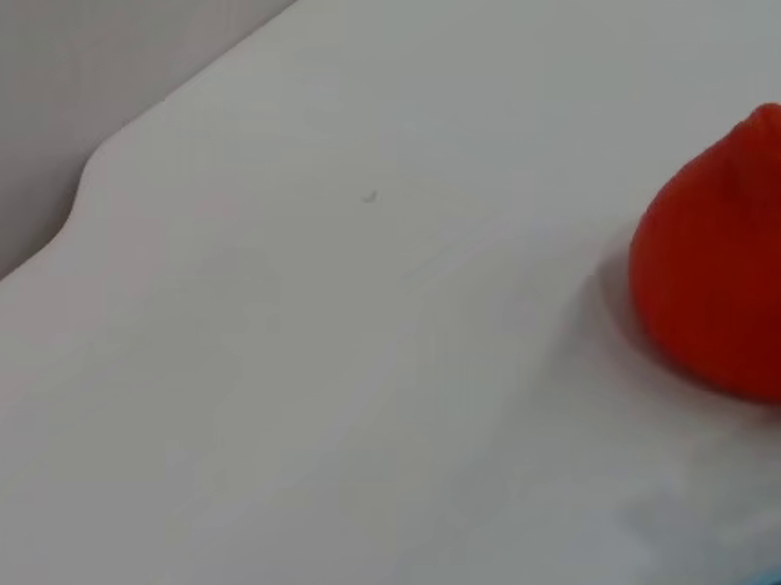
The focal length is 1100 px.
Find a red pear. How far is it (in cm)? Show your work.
Pixel: (752, 258)
Opposite edges: (744, 120), (744, 399)
Span in the image = 399 - 120 = 279 px
Real span ≈ 8.0 cm
Distance = focal length · real span / span in the image = 1100 · 8.0 / 279 = 31.5 cm
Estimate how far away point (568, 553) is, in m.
0.300
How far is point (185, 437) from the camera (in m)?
0.328
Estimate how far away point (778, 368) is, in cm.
31.6
